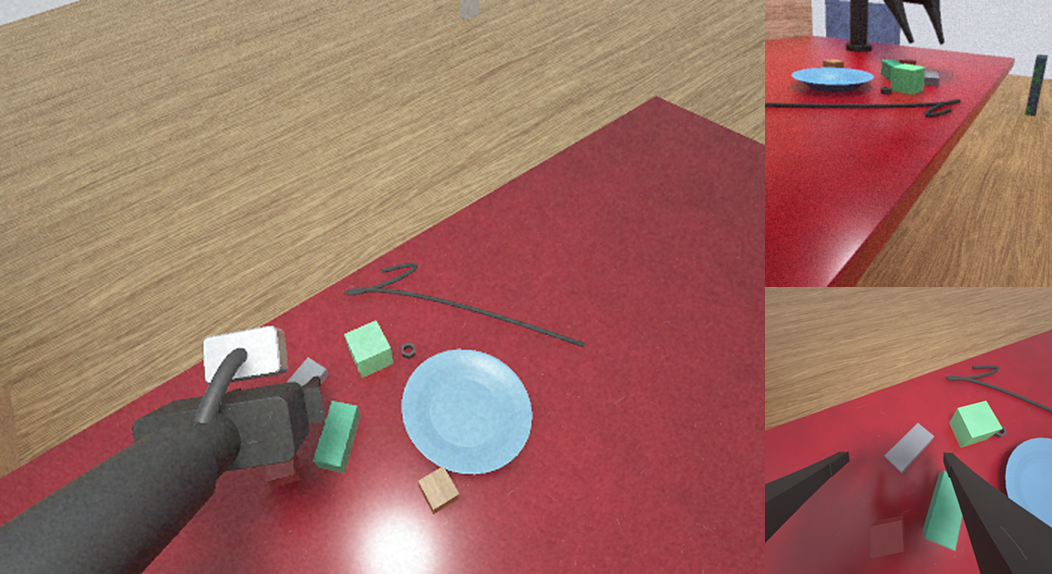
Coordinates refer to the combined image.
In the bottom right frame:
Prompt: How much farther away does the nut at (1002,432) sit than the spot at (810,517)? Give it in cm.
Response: 3.1 centimetres

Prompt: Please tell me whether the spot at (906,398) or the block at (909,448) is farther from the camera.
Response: the spot at (906,398)

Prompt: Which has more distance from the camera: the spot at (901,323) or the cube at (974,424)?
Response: the spot at (901,323)

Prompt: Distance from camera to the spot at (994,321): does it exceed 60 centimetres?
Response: yes

